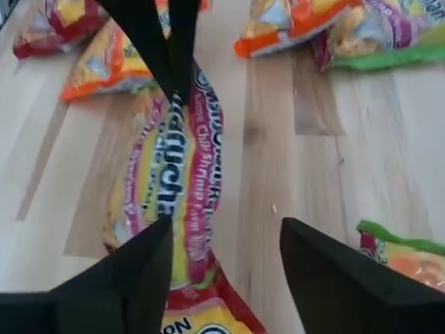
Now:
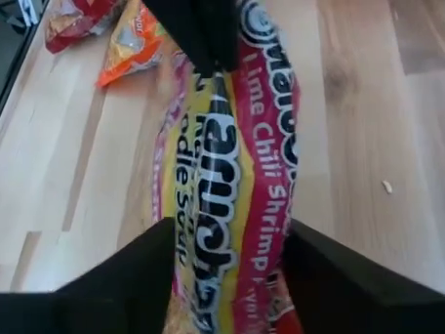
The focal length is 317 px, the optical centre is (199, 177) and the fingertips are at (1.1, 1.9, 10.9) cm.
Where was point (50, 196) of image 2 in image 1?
[5, 188]
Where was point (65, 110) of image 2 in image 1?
[27, 114]
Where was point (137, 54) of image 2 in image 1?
[103, 79]
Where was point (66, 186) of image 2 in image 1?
[24, 181]
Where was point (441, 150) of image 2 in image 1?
[308, 190]
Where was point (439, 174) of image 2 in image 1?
[305, 204]
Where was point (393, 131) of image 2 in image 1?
[283, 172]
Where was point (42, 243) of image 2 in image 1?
out of view
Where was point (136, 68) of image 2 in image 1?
[100, 91]
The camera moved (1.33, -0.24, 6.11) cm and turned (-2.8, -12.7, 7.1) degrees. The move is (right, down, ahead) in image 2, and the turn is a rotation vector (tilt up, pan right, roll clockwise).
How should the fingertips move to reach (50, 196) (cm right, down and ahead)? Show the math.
Match in image 1: (5, 188)
Lens distortion: small
Corrected for the turn = (5, 188) rotated by (2.8, 12.7, -7.1) degrees = (93, 190)
Parallax in x = 93 − 50 = 43 px
Pixels from centre = 93 − 199 = -106 px
Depth = (focal length × move right − pixels from centre × move ahead) ÷ parallax = (317 × 1.33 − (-106) × 6.11) ÷ 43 = (421.61 − (-647.66)) ÷ 43 = 1069.27 ÷ 43 = 24.9 cm
Right of the camera = (x − centre x) × depth ÷ focal length = (50 − 199) × 24.9 ÷ 317 = -11.7 cm
Down from the camera = (y − centre y) × depth ÷ focal length = (196 − 177) × 24.9 ÷ 317 = 1.5 cm
Offset = (right, down, depth) − fingertips = (-11.7, 1.5, 24.9) − (1.1, 1.9, 10.9) = (-12.8, -0.4, 14.0) cm
If I closed now, would that point be between the fingertips? no
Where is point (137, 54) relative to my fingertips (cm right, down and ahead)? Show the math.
Match in image 1: (103, 79)
Lens distortion: small
Corrected for the turn = (103, 79) rotated by (2.8, 12.7, -7.1) degrees = (163, 75)
Parallax in x = 163 − 137 = 26 px
Pixels from centre = 163 − 199 = -36 px
Depth = (focal length × move right − pixels from centre × move ahead) ÷ parallax = (317 × 1.33 − (-36) × 6.11) ÷ 26 = (421.61 − (-219.96)) ÷ 26 = 641.57 ÷ 26 = 24.7 cm
Right of the camera = (x − centre x) × depth ÷ focal length = (137 − 199) × 24.7 ÷ 317 = -4.8 cm
Down from the camera = (y − centre y) × depth ÷ focal length = (54 − 177) × 24.7 ÷ 317 = -9.6 cm
Offset = (right, down, depth) − fingertips = (-4.8, -9.6, 24.7) − (1.1, 1.9, 10.9) = (-5.9, -11.5, 13.8) cm
If I closed now, would that point be between the fingertips? no
